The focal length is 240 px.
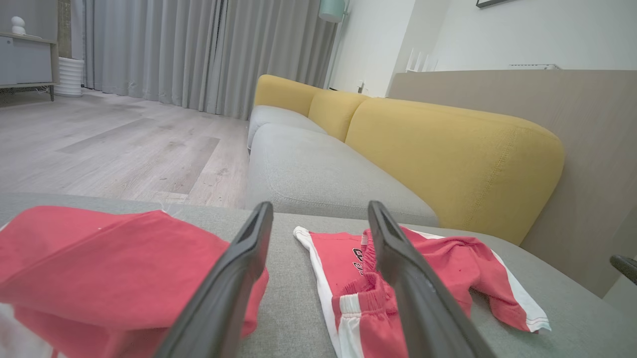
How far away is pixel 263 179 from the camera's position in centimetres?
69.4

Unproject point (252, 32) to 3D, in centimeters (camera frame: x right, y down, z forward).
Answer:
(-84.5, -202.3, 306.0)

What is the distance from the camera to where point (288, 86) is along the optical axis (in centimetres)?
261.1

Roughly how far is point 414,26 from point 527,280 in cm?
189.5

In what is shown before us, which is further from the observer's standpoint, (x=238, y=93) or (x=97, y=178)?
(x=238, y=93)

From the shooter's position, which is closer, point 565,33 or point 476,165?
point 476,165

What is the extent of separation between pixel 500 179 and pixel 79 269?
0.860 meters

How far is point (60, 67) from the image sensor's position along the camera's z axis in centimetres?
206.7

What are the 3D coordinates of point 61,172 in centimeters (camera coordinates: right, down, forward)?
(-114.3, -8.0, 103.1)

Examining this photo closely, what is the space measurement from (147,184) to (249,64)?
2.631 meters

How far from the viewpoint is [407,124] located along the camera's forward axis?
3.520 feet

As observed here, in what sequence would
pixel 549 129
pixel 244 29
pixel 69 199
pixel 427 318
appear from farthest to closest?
1. pixel 244 29
2. pixel 549 129
3. pixel 69 199
4. pixel 427 318

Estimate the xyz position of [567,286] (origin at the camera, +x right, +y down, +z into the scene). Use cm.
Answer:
(47.2, 18.2, 43.8)

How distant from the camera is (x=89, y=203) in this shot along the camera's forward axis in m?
0.332

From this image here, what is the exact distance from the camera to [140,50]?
2.830 meters

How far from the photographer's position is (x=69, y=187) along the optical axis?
94.3cm

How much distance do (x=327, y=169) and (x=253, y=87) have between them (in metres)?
2.999

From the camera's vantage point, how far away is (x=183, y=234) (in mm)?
160

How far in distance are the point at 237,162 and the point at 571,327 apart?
1707mm

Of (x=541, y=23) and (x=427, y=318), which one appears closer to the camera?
(x=427, y=318)

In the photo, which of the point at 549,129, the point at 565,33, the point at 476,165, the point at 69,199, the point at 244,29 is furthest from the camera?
the point at 244,29

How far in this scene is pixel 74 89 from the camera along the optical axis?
223.5 cm

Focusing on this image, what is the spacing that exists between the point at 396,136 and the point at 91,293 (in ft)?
3.815
